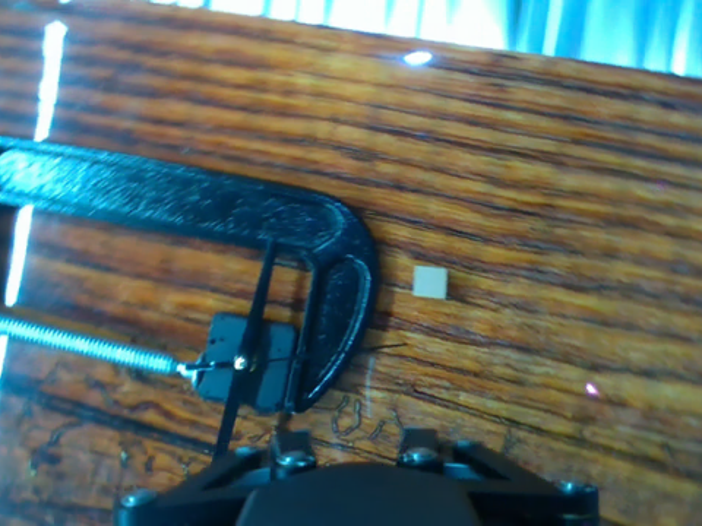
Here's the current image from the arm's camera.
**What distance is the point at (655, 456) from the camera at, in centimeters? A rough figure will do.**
about 40 centimeters

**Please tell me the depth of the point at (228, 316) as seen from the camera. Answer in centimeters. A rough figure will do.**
about 41 centimeters

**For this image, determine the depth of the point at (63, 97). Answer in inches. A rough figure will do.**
about 17 inches

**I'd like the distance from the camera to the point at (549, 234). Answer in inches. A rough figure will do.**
about 16 inches

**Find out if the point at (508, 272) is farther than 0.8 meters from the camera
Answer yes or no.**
no

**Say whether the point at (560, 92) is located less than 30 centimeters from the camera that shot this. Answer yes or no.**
no

